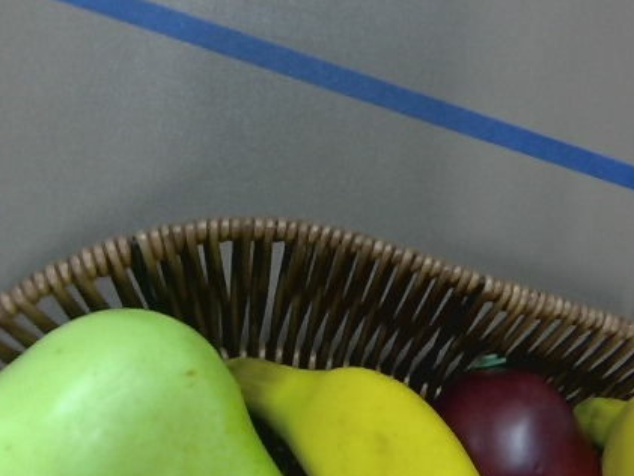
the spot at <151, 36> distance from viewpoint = 27.1 centimetres
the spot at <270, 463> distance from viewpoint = 17.3 centimetres
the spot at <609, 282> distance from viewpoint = 29.3 centimetres
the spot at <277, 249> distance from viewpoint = 23.4 centimetres
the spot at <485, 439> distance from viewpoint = 18.2 centimetres
